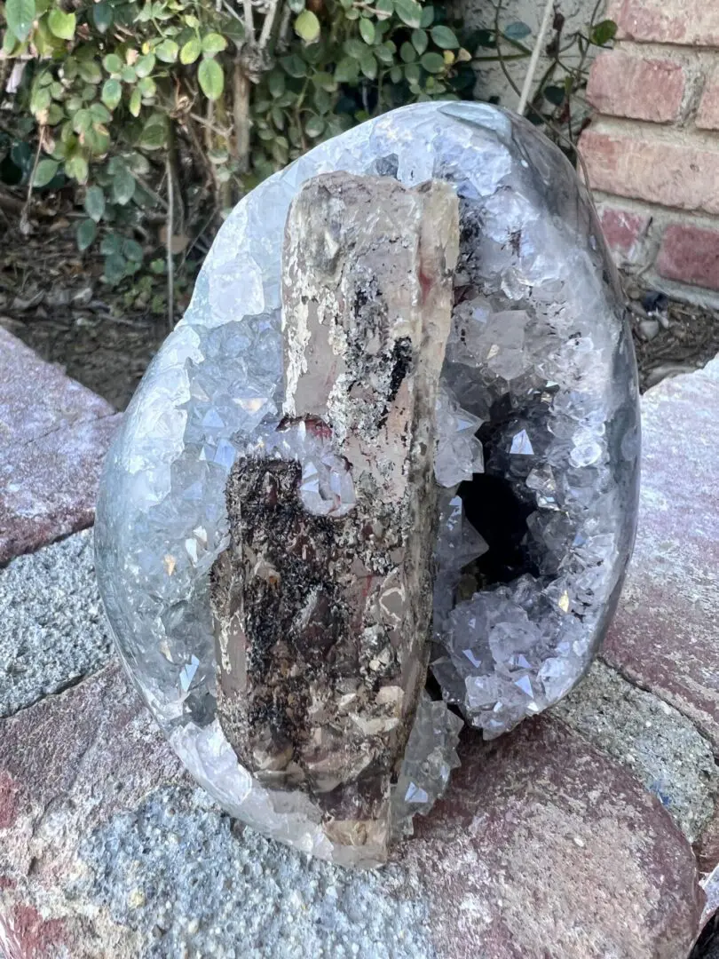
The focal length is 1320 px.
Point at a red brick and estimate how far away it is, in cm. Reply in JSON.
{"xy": [636, 86], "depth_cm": 117.5}
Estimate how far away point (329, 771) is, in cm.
54.9
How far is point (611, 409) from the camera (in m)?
0.557
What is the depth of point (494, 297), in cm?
54.2
